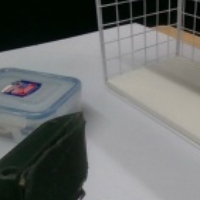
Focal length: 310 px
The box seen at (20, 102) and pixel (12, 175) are 30 cm apart.
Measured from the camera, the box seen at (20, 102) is 37 cm away.
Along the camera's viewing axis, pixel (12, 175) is 7 cm out.
